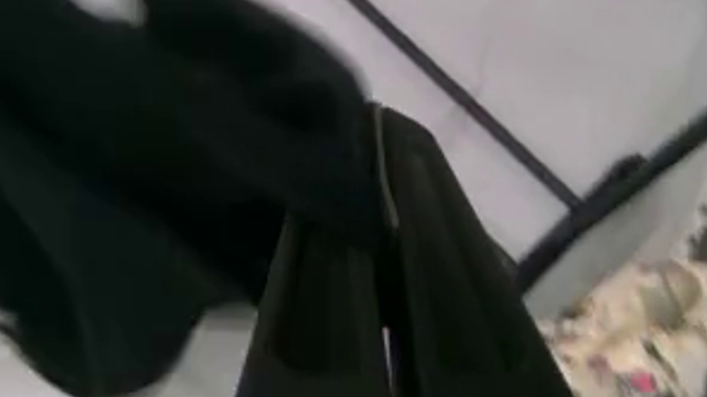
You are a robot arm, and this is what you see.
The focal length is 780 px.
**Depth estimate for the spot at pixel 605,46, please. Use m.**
1.259

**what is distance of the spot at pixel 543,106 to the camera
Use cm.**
119.2

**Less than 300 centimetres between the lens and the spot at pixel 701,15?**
Yes.

